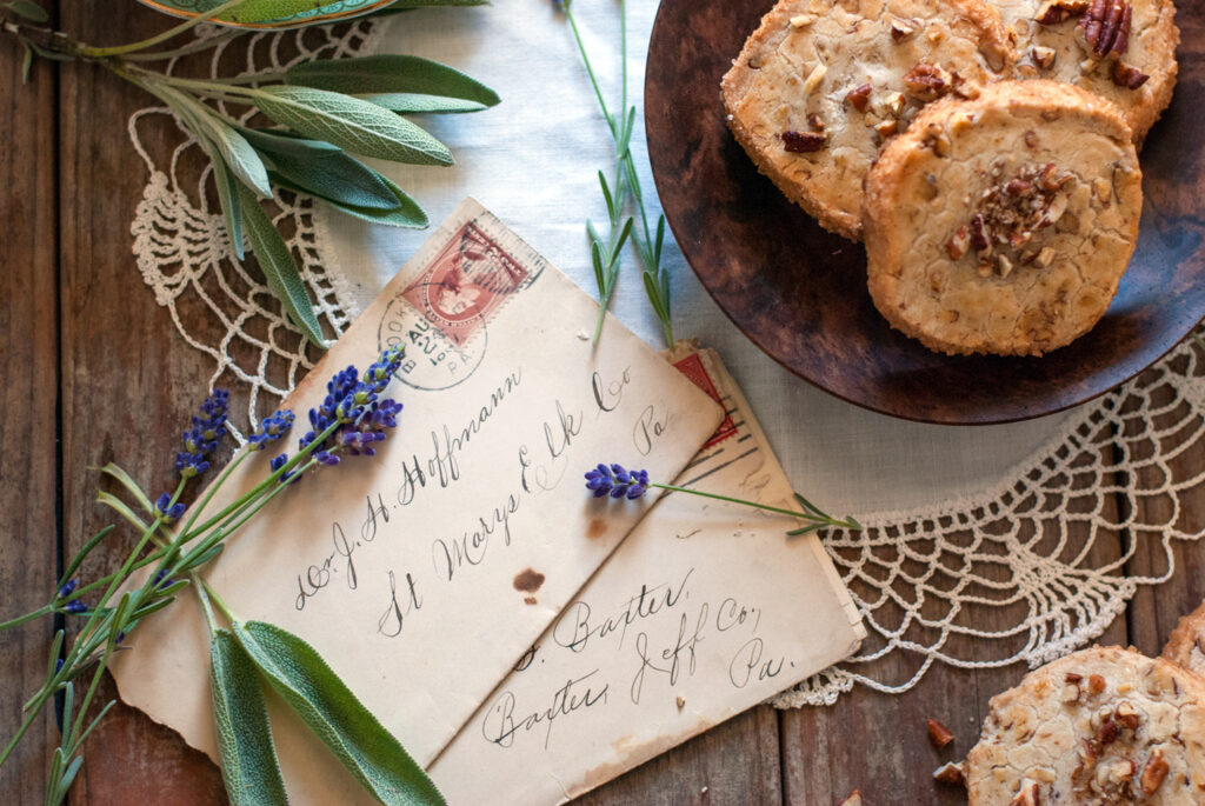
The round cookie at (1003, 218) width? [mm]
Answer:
A grasp on the round cookie at (1003, 218) requires a jaw opening of about 65 millimetres.
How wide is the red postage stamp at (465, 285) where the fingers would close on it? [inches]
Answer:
To fit around the red postage stamp at (465, 285), the fingers should spread 1.0 inches.
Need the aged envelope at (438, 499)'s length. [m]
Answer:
Lengthwise, the aged envelope at (438, 499) comes in at around 0.140 metres.
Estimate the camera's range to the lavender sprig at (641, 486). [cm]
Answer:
From where the picture was taken, the lavender sprig at (641, 486) is about 34.4 centimetres away.
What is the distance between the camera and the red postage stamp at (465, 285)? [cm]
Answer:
The red postage stamp at (465, 285) appears at a camera distance of 35.3 centimetres.
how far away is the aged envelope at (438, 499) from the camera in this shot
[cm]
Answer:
The distance from the camera to the aged envelope at (438, 499) is 35.0 centimetres.
